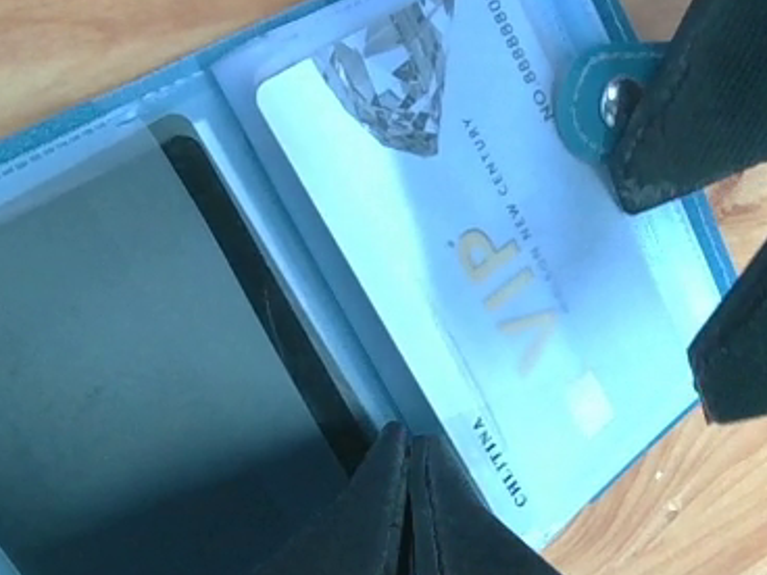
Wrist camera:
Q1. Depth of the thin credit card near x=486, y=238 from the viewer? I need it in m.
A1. roughly 0.153 m

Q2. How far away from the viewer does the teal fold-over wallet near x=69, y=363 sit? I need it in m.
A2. roughly 0.129 m

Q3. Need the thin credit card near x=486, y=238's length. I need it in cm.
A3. roughly 9.1 cm

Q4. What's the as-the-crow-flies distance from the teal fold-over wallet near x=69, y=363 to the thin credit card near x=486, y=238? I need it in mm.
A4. roughly 69 mm

